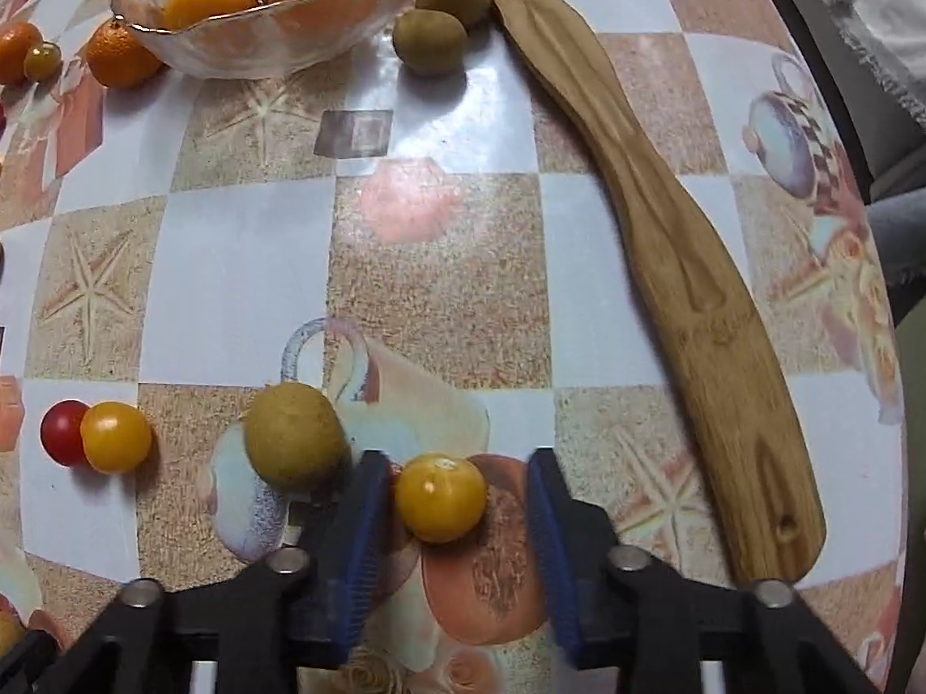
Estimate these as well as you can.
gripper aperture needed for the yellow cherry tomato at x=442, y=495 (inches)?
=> 0.8 inches
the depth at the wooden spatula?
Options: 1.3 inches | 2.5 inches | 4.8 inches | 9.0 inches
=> 4.8 inches
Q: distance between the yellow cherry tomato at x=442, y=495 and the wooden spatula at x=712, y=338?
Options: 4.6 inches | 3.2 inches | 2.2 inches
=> 3.2 inches
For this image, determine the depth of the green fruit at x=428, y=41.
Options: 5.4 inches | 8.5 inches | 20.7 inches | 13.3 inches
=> 5.4 inches
